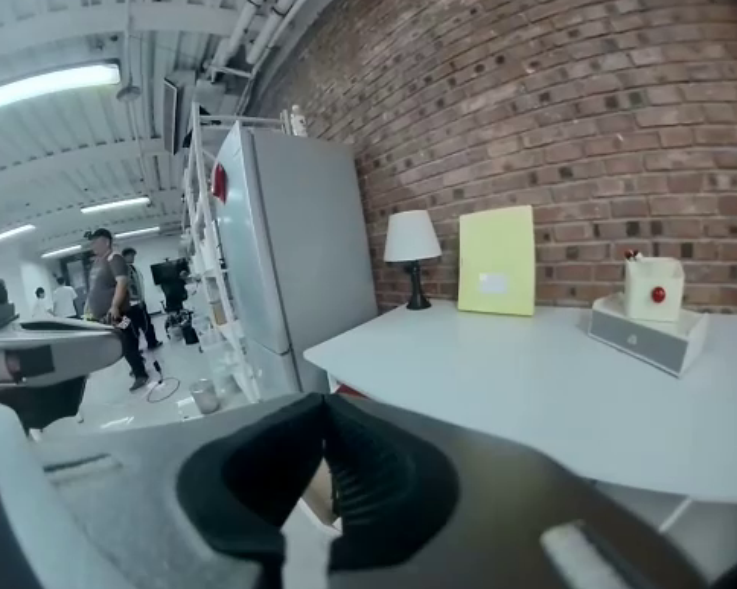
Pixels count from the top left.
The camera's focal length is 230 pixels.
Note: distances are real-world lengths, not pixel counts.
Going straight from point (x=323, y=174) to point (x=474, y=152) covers 22.6 in.
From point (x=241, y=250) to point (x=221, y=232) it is 11.7 in.
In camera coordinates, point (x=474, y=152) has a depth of 27.2 in.
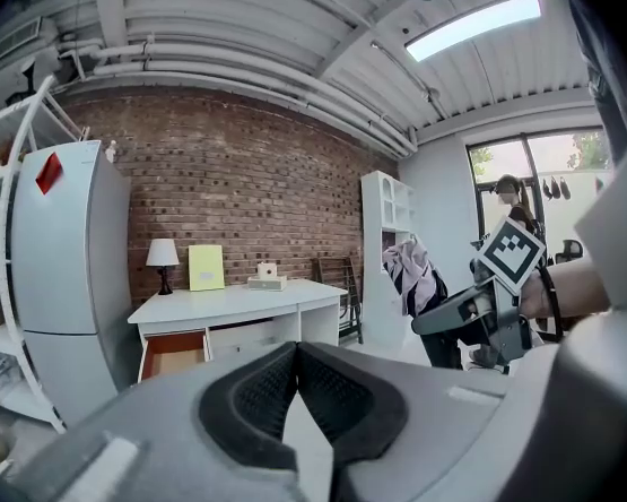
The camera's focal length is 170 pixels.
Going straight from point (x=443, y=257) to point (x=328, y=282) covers 69.6 in.
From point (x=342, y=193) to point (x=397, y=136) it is 45.2 in.
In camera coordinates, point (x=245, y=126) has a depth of 50.0 in.
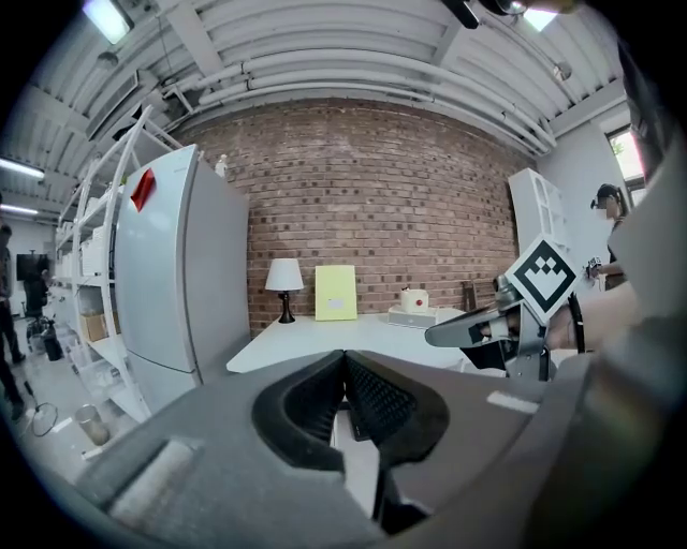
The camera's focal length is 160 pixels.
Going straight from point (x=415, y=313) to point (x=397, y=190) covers 32.4 in.
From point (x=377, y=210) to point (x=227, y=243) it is 35.5 in.
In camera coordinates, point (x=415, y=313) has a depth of 28.6 in.
